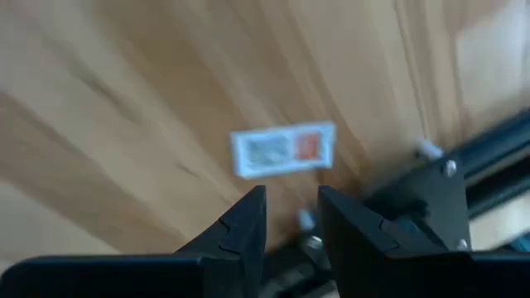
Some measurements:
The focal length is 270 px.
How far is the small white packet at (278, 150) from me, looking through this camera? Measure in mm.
196 mm.
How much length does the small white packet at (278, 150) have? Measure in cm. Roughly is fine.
8 cm.
